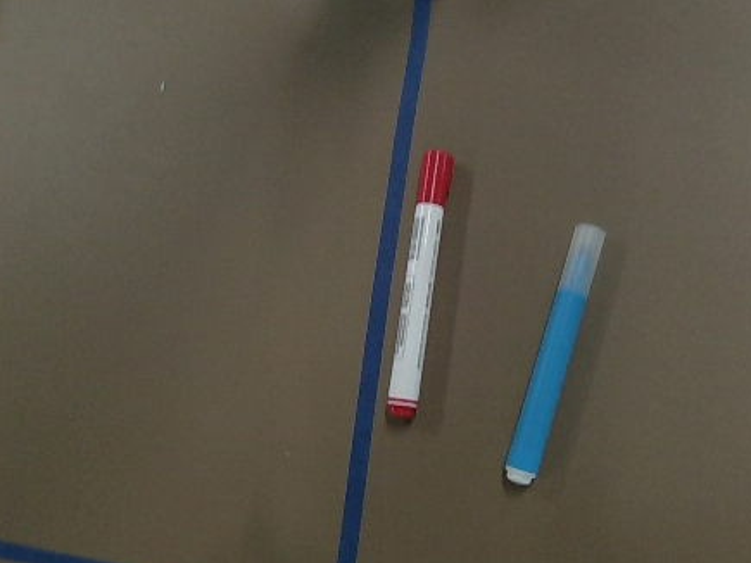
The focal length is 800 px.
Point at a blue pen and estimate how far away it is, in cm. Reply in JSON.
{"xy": [563, 322], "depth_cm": 38.5}
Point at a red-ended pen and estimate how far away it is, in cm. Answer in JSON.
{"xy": [437, 166], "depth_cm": 41.2}
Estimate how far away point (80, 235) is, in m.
0.471
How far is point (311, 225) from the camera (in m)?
0.435
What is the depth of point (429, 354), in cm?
40.8
